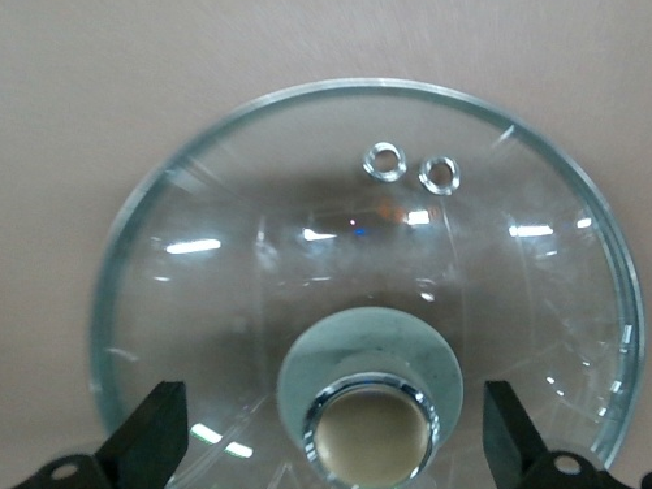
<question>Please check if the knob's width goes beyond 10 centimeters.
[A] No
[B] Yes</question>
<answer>A</answer>
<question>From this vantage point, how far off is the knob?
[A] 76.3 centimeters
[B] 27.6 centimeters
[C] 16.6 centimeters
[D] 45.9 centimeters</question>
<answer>C</answer>
